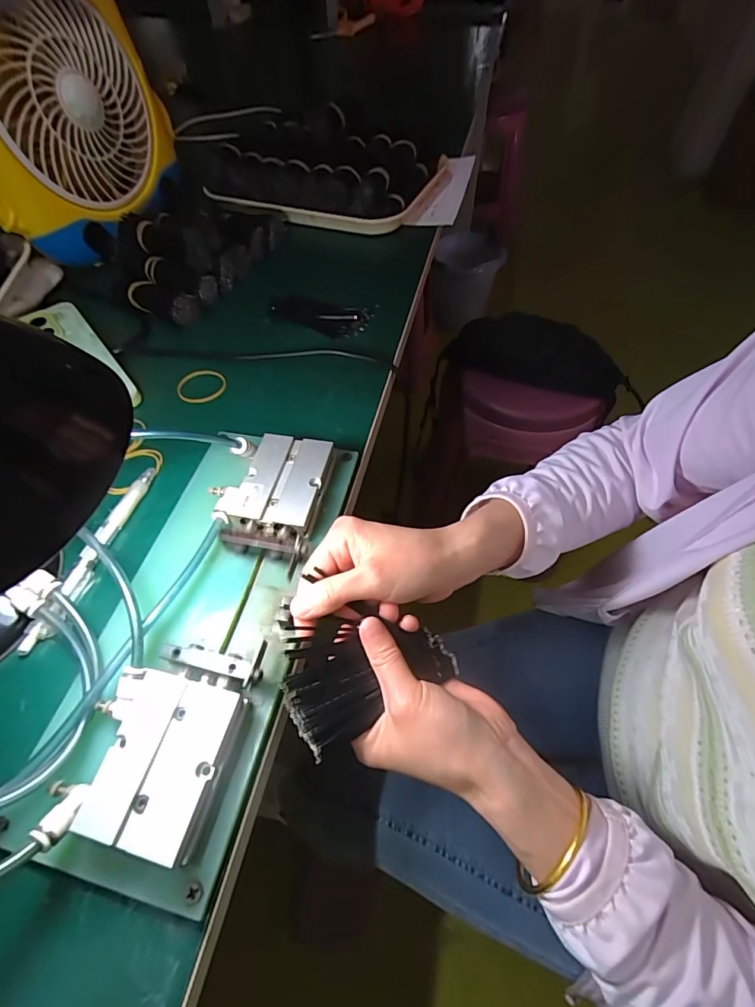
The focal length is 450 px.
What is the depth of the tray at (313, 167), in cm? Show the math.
Edge pixels: (178, 131), (442, 183)
Physical span ~ 36.2 cm
Apparent span = sqrt((442 - 178)**2 + (183 - 131)**2) = 269 px
Depth = focal length * physical span / apparent span = 450 * 36.2 / 269 = 60.6 cm
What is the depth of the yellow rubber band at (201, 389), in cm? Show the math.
Edge pixels: (176, 387), (227, 386)
Physical span ~ 4.8 cm
Apparent span = sqrt((227 - 176)**2 + (387 - 386)**2) = 51 px
Depth = focal length * physical span / apparent span = 450 * 4.8 / 51 = 42.4 cm
